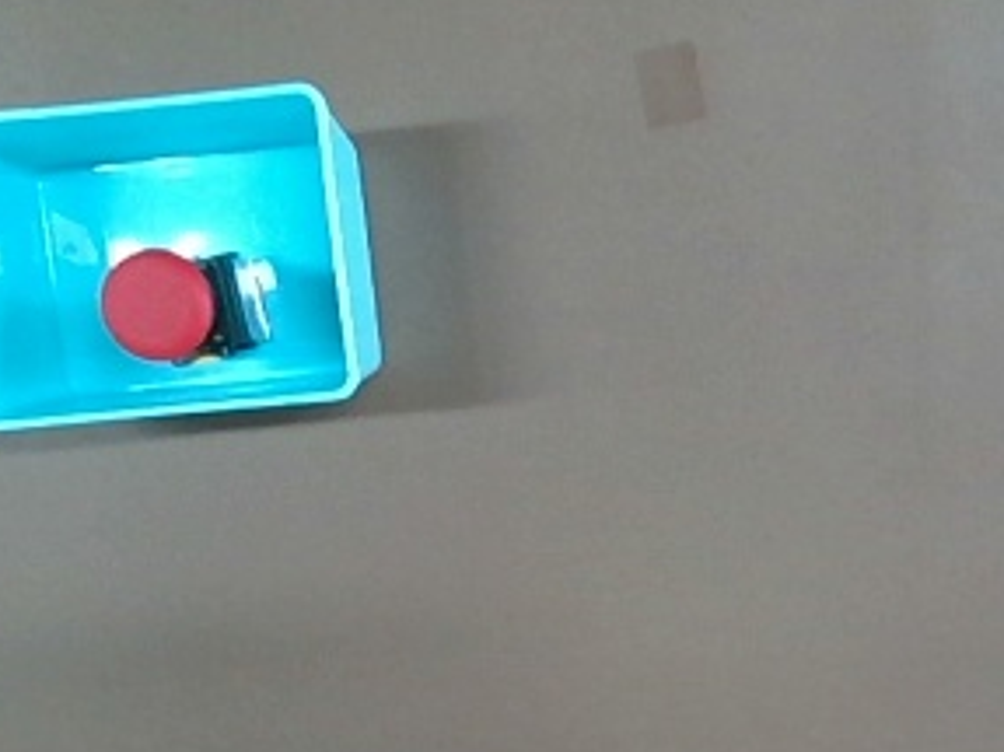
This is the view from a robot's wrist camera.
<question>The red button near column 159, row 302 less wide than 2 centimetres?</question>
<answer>No.</answer>
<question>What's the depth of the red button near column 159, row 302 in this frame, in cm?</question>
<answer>46.7</answer>
